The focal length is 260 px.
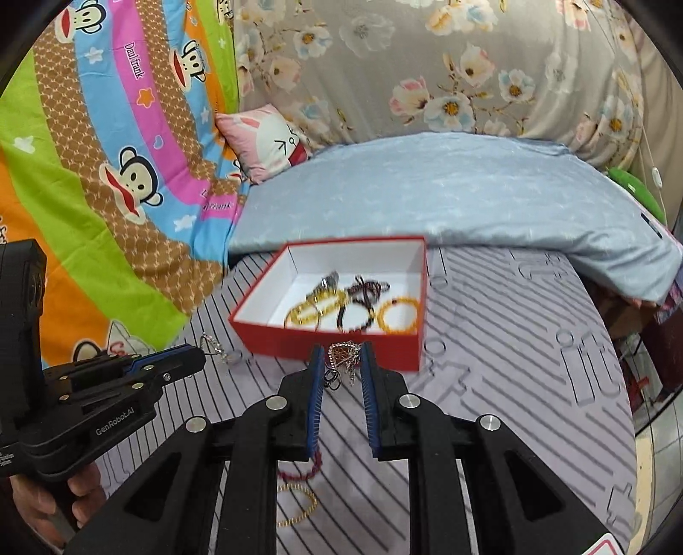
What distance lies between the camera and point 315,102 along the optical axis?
0.958 meters

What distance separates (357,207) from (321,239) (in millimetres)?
130

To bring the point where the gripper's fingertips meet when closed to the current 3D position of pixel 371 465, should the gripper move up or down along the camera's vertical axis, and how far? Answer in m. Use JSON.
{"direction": "down", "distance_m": 0.128}

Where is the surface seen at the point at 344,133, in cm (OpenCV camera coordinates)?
(0.5, -69.7, 105.9)

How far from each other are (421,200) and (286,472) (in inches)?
20.96

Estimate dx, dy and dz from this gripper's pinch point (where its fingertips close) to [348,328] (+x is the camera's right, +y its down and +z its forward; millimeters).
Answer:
(6, 16, 211)

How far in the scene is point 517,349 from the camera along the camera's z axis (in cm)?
25.1

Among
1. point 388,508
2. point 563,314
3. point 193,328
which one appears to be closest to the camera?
point 388,508

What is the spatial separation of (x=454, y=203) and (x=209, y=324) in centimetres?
52.0

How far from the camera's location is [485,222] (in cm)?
41.5

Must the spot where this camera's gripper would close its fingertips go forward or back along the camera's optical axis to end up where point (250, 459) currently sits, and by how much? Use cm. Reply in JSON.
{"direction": "back", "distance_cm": 7.8}

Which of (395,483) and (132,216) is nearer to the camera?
(395,483)

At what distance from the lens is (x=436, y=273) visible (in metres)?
0.387

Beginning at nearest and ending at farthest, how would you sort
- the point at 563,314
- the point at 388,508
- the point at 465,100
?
the point at 388,508
the point at 563,314
the point at 465,100

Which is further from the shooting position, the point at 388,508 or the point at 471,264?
the point at 471,264

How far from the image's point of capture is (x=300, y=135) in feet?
3.518

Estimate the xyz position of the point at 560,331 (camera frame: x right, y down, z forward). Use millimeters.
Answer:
(272, 56, 245)

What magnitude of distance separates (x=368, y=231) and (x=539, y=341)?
330 millimetres

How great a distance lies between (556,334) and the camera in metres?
0.246

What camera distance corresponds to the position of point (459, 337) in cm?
28.9

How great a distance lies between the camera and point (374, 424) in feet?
0.228

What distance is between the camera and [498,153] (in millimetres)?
758

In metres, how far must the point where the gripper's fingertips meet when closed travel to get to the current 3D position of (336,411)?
0.156

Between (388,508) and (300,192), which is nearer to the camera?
(388,508)

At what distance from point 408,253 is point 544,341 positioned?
230 mm

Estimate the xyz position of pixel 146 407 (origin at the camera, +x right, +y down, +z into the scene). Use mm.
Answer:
(-98, 60, 94)

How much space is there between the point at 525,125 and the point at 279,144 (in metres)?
1.056
